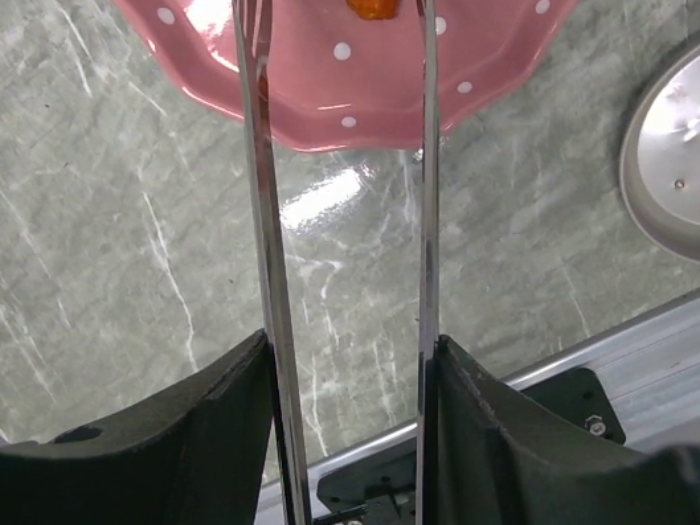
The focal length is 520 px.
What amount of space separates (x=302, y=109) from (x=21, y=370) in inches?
9.47

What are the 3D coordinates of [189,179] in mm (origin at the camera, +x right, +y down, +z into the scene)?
(-78, -41, 260)

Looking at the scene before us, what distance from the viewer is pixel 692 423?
319mm

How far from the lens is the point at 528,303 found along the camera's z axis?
285mm

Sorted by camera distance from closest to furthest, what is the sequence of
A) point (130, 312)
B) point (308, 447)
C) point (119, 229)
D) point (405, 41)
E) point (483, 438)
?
1. point (483, 438)
2. point (405, 41)
3. point (119, 229)
4. point (130, 312)
5. point (308, 447)

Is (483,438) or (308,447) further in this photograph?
(308,447)

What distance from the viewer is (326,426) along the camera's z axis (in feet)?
1.093

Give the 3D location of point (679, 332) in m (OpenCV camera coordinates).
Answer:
(0.192, 0.041, 0.290)

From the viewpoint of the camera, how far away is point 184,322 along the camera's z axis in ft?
0.981

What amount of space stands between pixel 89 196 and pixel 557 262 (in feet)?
0.802

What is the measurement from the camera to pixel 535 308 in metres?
0.287

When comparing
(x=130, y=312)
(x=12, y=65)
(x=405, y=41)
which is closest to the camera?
(x=405, y=41)

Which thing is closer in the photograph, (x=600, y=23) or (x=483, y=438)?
(x=483, y=438)

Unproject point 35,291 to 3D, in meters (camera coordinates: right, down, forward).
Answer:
(-0.174, 0.016, 0.293)

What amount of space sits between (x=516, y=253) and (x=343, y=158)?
0.104 meters

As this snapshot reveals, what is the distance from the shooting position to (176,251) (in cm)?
27.8

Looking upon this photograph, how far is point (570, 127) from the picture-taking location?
9.46 inches

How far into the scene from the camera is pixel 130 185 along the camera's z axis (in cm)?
26.3

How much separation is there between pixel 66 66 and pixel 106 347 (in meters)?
0.156

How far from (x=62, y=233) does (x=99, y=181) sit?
0.126 ft

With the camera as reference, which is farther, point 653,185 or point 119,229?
point 119,229

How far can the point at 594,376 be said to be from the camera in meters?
0.301

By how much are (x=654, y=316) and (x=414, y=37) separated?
205mm
